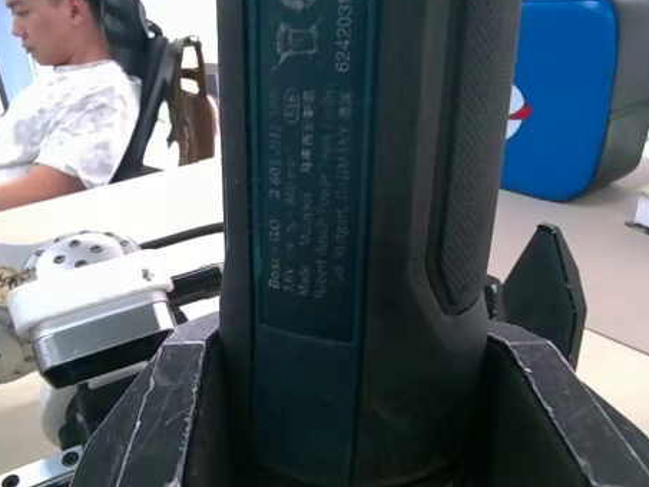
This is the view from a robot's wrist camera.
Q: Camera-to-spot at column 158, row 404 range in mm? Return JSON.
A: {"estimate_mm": 64}
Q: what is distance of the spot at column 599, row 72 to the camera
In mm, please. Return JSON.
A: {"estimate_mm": 510}
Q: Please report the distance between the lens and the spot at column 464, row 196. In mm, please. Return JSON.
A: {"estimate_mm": 64}
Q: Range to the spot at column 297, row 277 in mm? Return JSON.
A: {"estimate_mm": 65}
